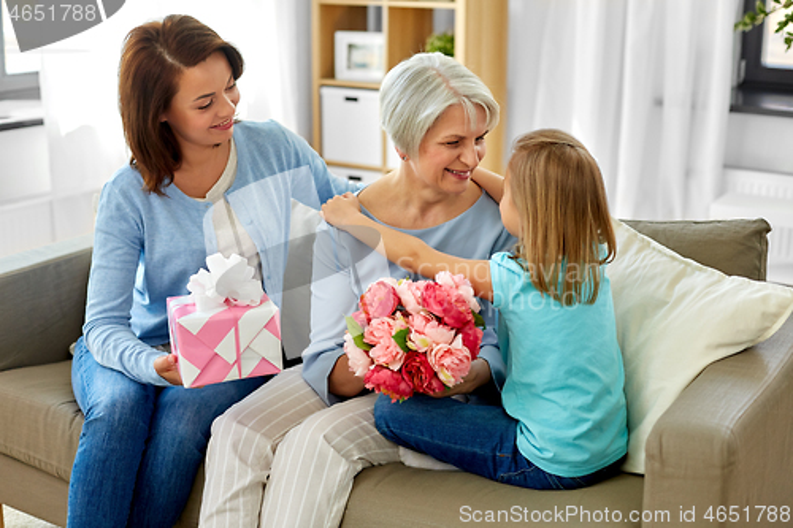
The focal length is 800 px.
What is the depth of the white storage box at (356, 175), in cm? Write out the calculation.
Edge pixels: (328, 167), (383, 174)
Physical size ≈ 28.4 cm
Size in pixels = √((383 − 328)² + (174 − 167)²) = 55 px
Distance from the camera = focal length × physical size ÷ size in pixels = 800 × 28.4 ÷ 55 = 413.1 cm
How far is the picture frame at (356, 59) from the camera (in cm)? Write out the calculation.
Edge pixels: (359, 31), (359, 81)
Physical size ≈ 24.5 cm
Size in pixels = 81 − 31 = 50 px
Distance from the camera = focal length × physical size ÷ size in pixels = 800 × 24.5 ÷ 50 = 392.0 cm
